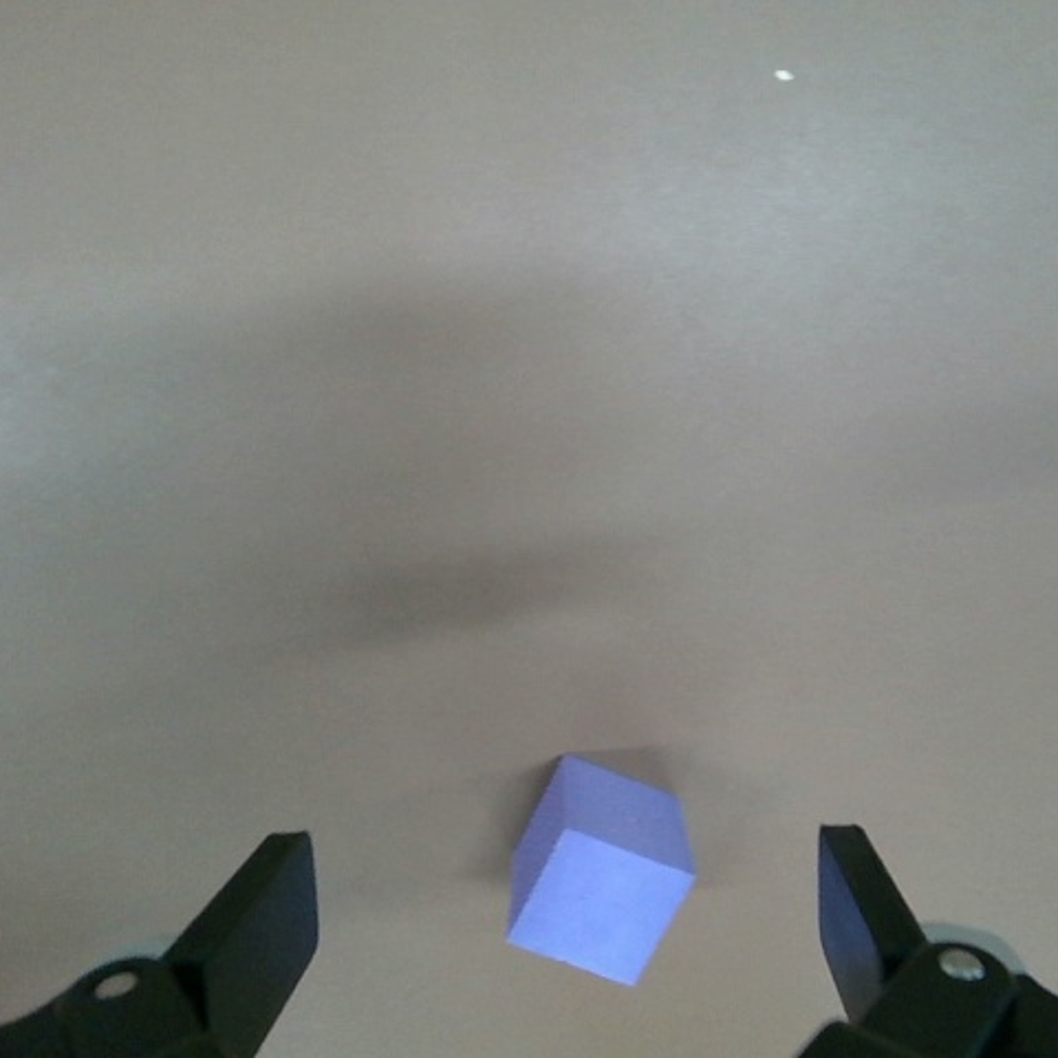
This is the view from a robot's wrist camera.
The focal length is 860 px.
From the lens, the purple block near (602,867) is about 34.7 centimeters away.
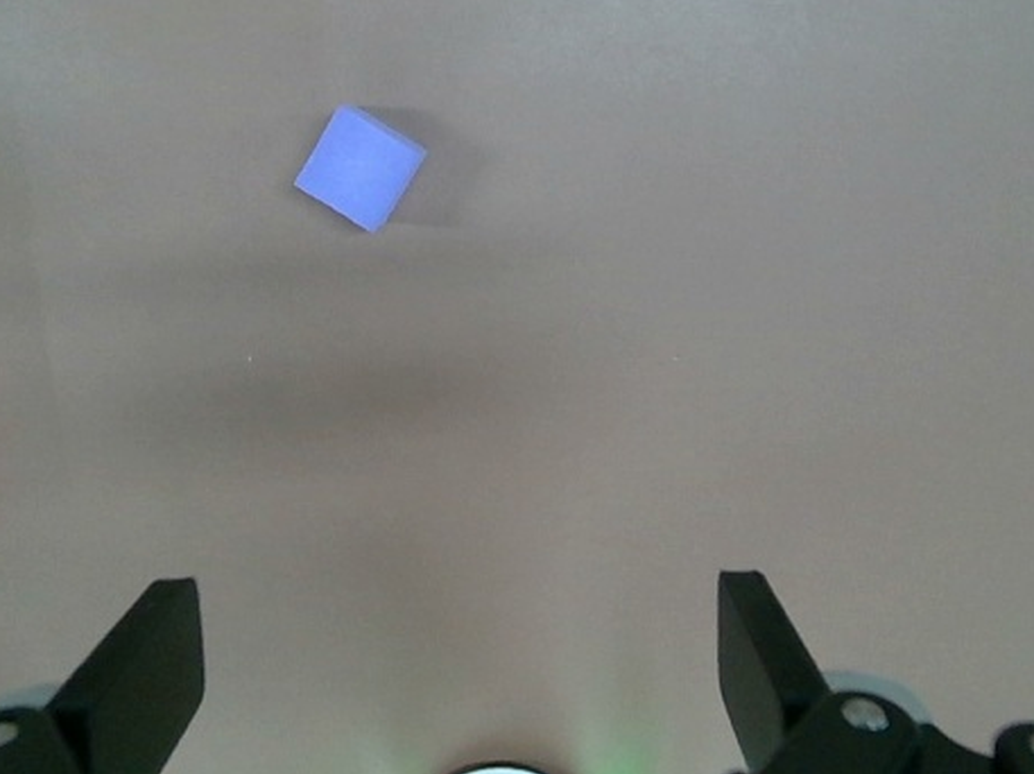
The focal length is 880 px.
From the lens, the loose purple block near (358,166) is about 55.8 centimeters away.
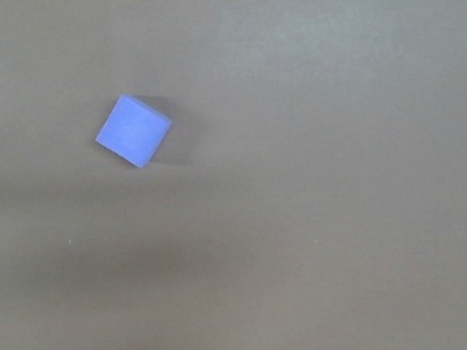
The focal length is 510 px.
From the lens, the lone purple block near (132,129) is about 55.7 centimeters away.
